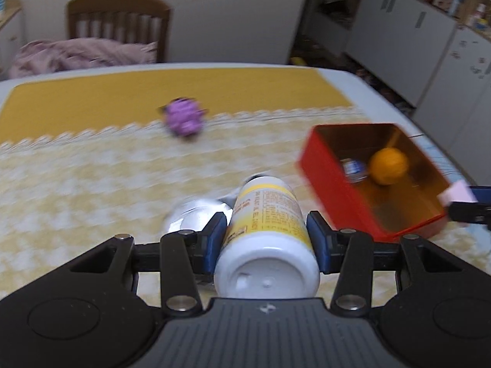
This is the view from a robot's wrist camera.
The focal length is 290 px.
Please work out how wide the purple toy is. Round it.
5 cm
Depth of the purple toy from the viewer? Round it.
38 cm
